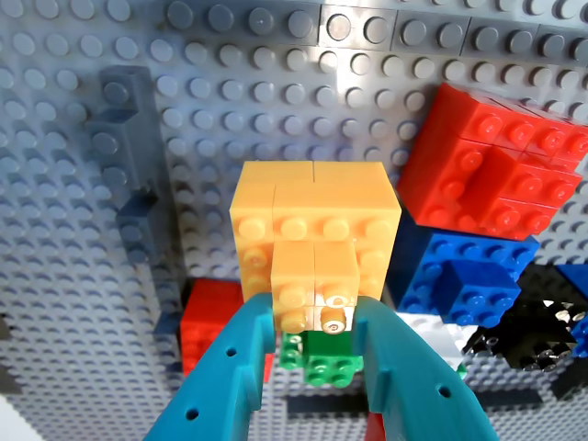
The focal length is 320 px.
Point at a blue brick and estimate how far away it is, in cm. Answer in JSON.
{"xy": [474, 291], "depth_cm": 7.8}
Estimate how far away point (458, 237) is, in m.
0.080
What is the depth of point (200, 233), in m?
0.100
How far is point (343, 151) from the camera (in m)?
0.085
